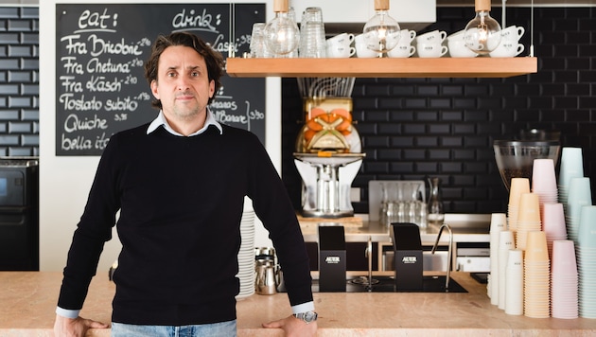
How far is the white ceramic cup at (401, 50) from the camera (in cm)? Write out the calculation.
Opposite edges: (387, 52), (415, 51)
Physical size: about 10.5 cm
Apparent size = sqrt((415 - 387)^2 + (52 - 51)^2) = 28 px
Focal length: about 720 px
Depth = focal length * physical size / apparent size = 720 * 10.5 / 28 = 270.0 cm
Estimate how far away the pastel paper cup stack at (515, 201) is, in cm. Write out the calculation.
Opposite edges: (521, 177), (514, 231)
Physical size: about 19.7 cm
Apparent size = sqrt((521 - 514)^2 + (231 - 177)^2) = 54 px
Depth = focal length * physical size / apparent size = 720 * 19.7 / 54 = 262.7 cm
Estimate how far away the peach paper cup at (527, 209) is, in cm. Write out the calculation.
Opposite edges: (529, 193), (529, 221)
Physical size: about 9.7 cm
Apparent size = 221 - 193 = 28 px
Depth = focal length * physical size / apparent size = 720 * 9.7 / 28 = 249.4 cm
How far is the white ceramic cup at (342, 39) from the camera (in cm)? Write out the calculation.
Opposite edges: (327, 39), (353, 40)
Physical size: about 10.1 cm
Apparent size = sqrt((353 - 327)^2 + (40 - 39)^2) = 26 px
Depth = focal length * physical size / apparent size = 720 * 10.1 / 26 = 279.7 cm
